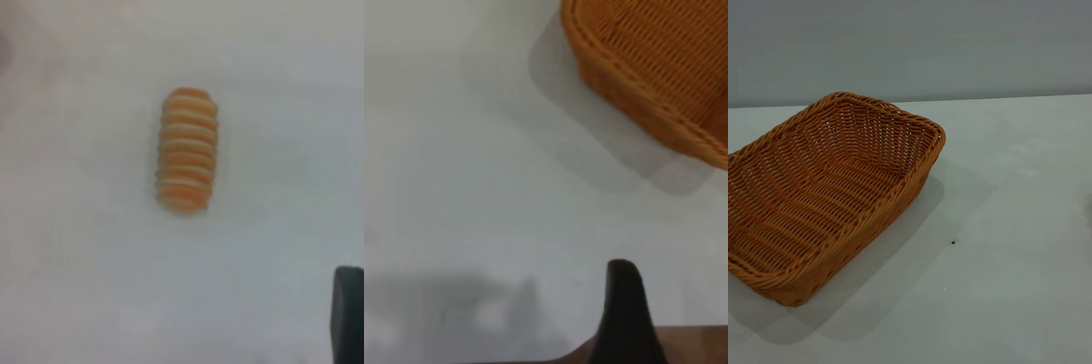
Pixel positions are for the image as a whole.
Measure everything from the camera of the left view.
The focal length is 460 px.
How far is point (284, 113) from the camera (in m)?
0.56
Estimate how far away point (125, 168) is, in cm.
50.6
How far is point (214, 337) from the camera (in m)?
0.45
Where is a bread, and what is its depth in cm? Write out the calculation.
Pixel: (187, 148)
Edge pixels: (159, 149), (215, 153)
Size in the image = √((215 − 159)² + (153 − 149)²) = 56 px
Real size ≈ 6.0 cm
Distance from the camera = focal length × real size / size in the image = 460 × 6.0 / 56 = 49.3 cm
